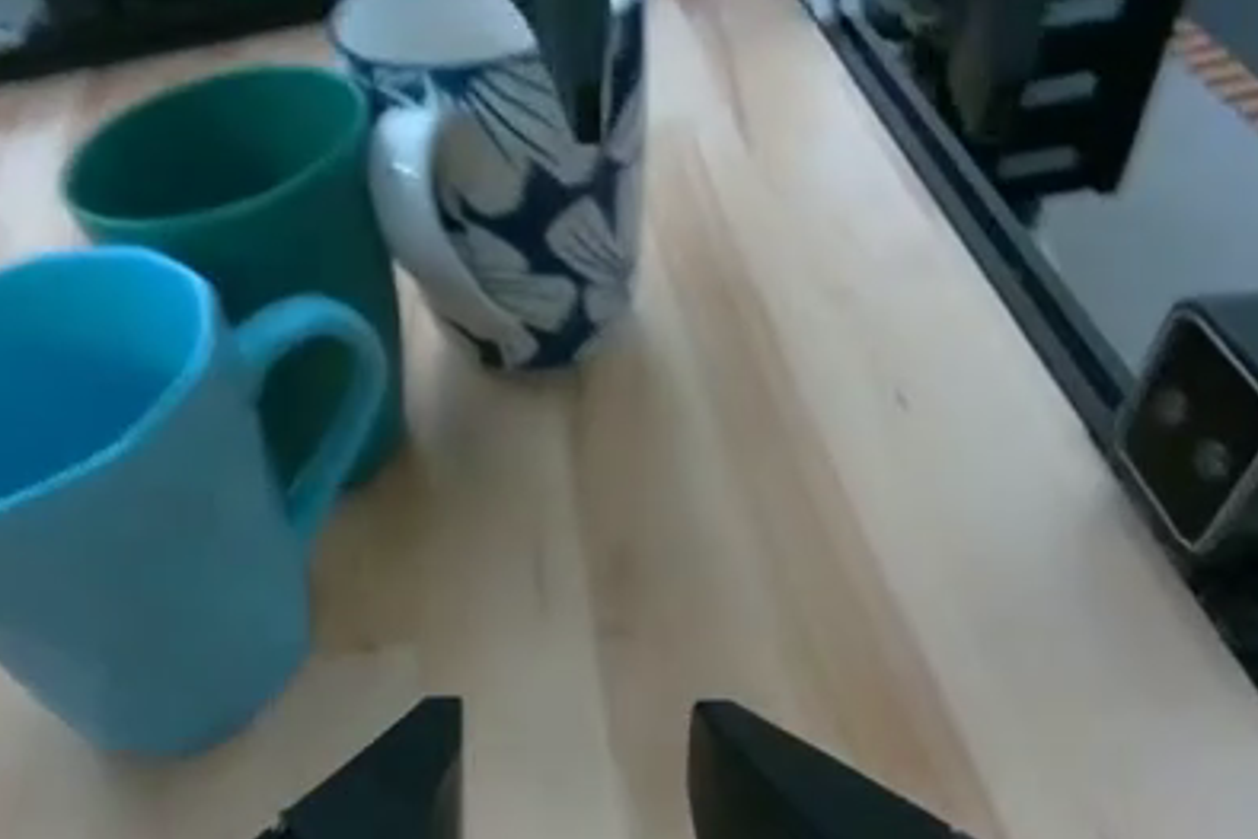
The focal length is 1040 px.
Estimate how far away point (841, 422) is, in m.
0.301
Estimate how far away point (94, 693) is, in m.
0.233
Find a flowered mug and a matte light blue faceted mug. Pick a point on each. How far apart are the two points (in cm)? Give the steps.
Flowered mug: pixel (509, 202), depth ≈ 27.0 cm
Matte light blue faceted mug: pixel (33, 441), depth ≈ 25.6 cm
Difference in the image plane ≈ 13.5 cm
Depth difference = 27.0 − 25.6 = 1.4 cm
Total distance = √(difference in the image plane² + depth difference²) = √(13.5² + 1.4²) = 13.6 cm
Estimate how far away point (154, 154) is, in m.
0.274
